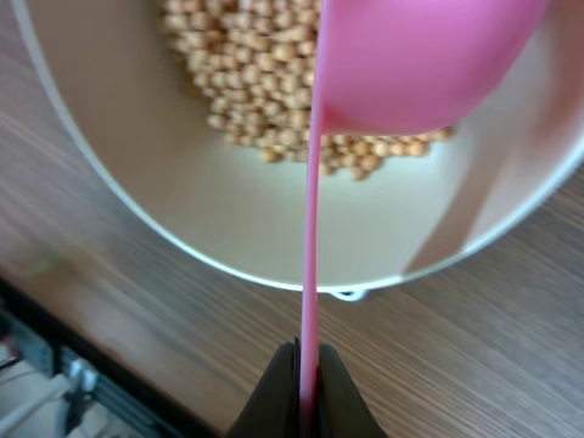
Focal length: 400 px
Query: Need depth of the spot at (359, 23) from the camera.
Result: Its depth is about 8.3 cm.
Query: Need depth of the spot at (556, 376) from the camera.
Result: Its depth is about 21.1 cm.
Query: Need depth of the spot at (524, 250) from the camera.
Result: Its depth is about 19.0 cm.
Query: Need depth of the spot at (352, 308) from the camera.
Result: Its depth is about 25.2 cm.
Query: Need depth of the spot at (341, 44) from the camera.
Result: Its depth is about 8.6 cm.
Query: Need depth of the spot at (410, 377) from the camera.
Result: Its depth is about 25.6 cm.
